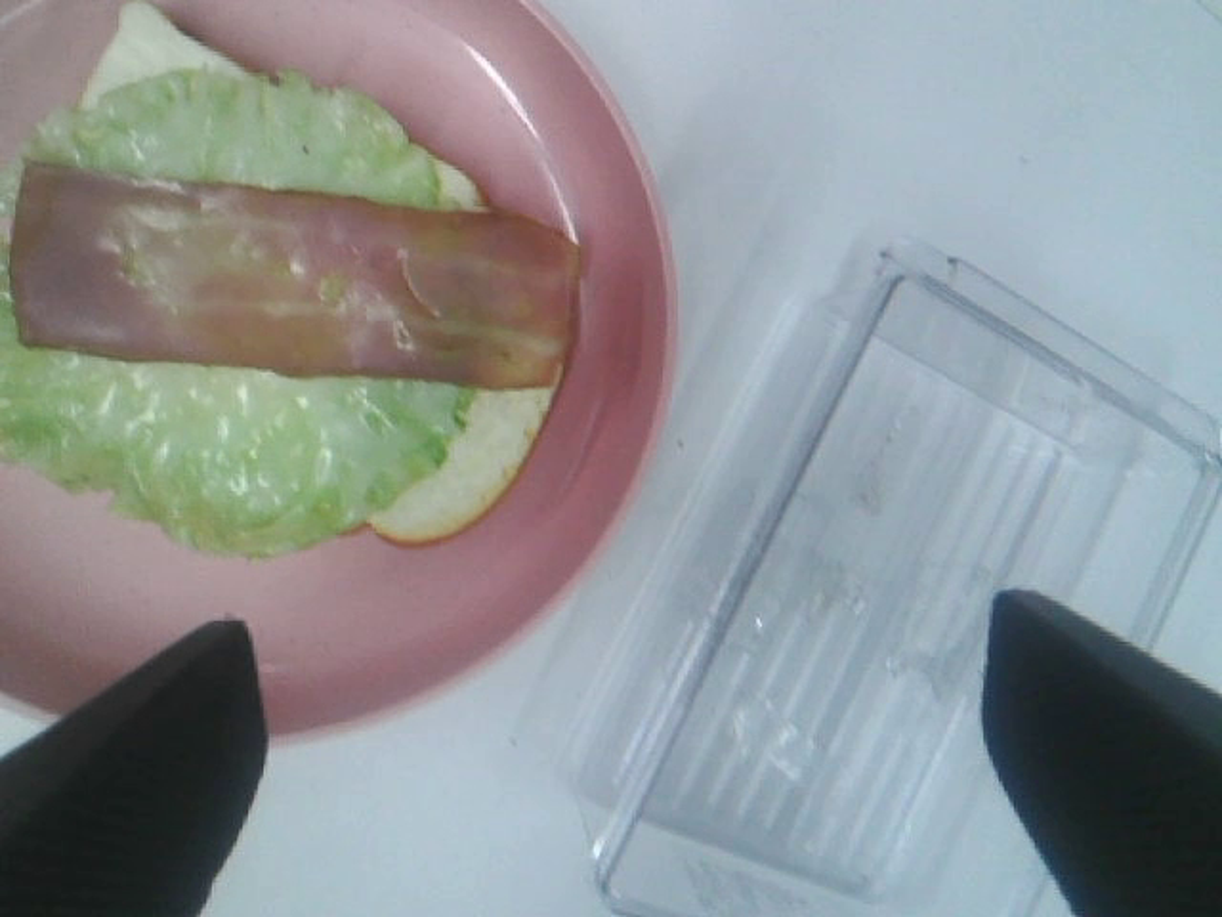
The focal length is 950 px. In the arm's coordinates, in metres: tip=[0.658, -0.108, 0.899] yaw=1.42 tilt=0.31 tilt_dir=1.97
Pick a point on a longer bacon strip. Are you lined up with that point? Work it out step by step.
Longer bacon strip: at (128, 268)
Spot straight below the gripper: (460, 439)
Error right in the picture ≈ -0.074 m
Error up in the picture ≈ 0.044 m
Picture right, in the arm's axes = (cos(yaw), sin(yaw)) = (cos(1.42), sin(1.42)) = (0.150, 0.989)
Picture up, in the arm's axes = (-sin(yaw), cos(yaw)) = (-0.989, 0.150)
Move = error right * picture right + error up * picture up = -0.074 * (0.150, 0.989) + 0.044 * (-0.989, 0.150) = (-0.055, -0.067) m
New position = tip + move = (0.658, -0.108) + (-0.055, -0.067) = (0.603, -0.175) m
Distance to move = sqrt((-0.055)^2 + (-0.067)^2) = 0.087 m
Lined up (within 0.02 m)? 0.087 >= 0.02, so no
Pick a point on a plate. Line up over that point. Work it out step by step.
Plate: at (363, 621)
Spot straight below the gripper: (460, 439)
Error right in the picture ≈ -0.026 m
Error up in the picture ≈ -0.051 m
Picture right, in the arm's axes = (cos(yaw), sin(yaw)) = (cos(1.42), sin(1.42)) = (0.150, 0.989)
Picture up, in the arm's axes = (-sin(yaw), cos(yaw)) = (-0.989, 0.150)
Move = error right * picture right + error up * picture up = -0.026 * (0.150, 0.989) + (-0.051) * (-0.989, 0.150) = (0.047, -0.033) m
New position = tip + move = (0.658, -0.108) + (0.047, -0.033) = (0.705, -0.141) m
Distance to move = sqrt(0.047^2 + (-0.033)^2) = 0.057 m
Already lined up (within 0.02 m)? 0.057 >= 0.02, so no
